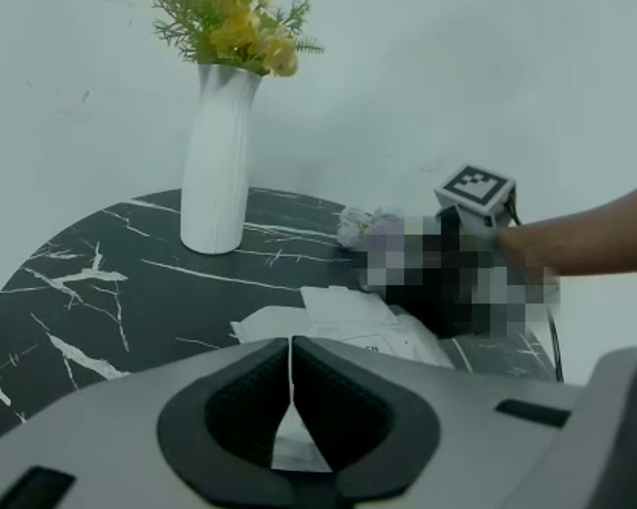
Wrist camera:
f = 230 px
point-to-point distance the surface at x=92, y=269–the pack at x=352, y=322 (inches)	12
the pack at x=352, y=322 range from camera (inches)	8
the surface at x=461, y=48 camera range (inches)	16
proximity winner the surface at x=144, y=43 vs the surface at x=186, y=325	surface at x=186, y=325
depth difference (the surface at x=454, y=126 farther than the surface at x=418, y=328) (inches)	11
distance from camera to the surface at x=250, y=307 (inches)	10
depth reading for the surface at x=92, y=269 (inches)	8
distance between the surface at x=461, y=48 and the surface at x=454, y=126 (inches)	8
